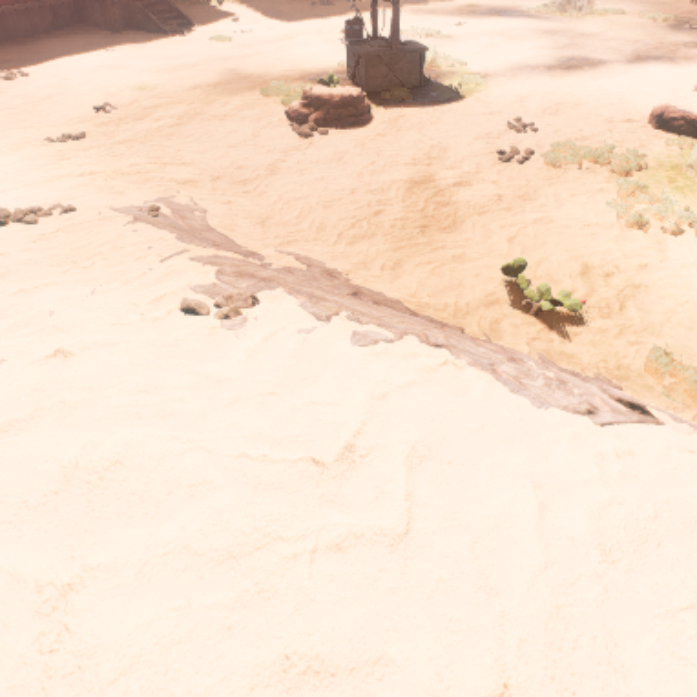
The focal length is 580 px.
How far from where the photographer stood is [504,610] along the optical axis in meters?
1.08

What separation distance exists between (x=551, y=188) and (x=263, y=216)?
3.92m

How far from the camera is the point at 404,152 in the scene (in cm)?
887

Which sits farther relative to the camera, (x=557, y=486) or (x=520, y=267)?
(x=520, y=267)

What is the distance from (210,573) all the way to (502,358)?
1.48 m

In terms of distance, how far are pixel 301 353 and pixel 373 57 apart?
35.5 feet

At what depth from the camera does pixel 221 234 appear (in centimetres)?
644

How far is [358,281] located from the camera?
5.71m

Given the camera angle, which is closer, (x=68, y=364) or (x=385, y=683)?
(x=385, y=683)

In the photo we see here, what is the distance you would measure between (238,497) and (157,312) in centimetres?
123

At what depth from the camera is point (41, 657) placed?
1.07 meters

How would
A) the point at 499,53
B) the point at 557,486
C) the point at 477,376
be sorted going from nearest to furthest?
1. the point at 557,486
2. the point at 477,376
3. the point at 499,53

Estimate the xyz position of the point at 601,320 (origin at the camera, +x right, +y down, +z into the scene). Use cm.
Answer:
(238, -30, 549)

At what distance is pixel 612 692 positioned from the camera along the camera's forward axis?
1015mm

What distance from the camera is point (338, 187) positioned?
791cm

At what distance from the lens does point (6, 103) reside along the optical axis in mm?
11613

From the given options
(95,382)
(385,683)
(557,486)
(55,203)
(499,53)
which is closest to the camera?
(385,683)

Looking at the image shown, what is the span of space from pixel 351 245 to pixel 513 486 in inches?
222

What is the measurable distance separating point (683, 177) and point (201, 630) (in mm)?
8859

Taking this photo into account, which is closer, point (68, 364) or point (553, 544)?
point (553, 544)

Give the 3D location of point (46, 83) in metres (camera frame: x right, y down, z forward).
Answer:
(-6.89, -6.09, 12.60)

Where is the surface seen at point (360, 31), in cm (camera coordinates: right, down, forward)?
(25, -677, 1154)

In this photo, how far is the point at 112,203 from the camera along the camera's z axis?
19.5 ft
